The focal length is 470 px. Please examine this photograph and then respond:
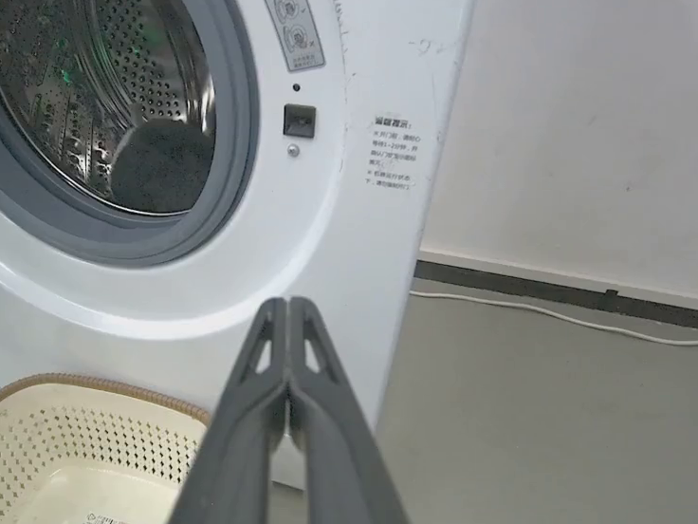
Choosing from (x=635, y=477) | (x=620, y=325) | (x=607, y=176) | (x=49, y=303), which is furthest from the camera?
(x=620, y=325)

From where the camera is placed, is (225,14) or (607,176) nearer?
(225,14)

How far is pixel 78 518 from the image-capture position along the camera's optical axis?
51.2 centimetres

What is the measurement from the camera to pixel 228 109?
1.079ft

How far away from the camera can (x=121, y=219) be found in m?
0.489

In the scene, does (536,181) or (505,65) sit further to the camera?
(536,181)

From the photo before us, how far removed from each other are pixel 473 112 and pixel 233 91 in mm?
588

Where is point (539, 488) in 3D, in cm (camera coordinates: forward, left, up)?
(64.5, -25.3, -30.3)

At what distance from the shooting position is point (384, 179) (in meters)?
0.321

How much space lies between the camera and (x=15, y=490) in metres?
0.504

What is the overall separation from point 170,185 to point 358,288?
292 mm

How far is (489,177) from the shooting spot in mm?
873

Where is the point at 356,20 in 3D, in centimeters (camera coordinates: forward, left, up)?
(27.3, -0.3, 13.7)

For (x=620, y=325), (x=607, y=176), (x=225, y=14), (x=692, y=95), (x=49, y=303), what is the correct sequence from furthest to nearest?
1. (x=620, y=325)
2. (x=607, y=176)
3. (x=692, y=95)
4. (x=49, y=303)
5. (x=225, y=14)

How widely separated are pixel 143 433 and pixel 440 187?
65.8cm

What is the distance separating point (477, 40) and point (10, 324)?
77.8cm

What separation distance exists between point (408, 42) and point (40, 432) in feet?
1.965

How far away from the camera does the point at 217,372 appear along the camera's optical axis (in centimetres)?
46.5

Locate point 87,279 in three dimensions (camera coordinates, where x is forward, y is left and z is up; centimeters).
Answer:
(45.9, 27.7, -1.8)

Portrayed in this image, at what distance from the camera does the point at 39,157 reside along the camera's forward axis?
48.2cm

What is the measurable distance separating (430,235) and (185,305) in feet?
2.009

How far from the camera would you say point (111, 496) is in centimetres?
54.1

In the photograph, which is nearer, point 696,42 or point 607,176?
point 696,42
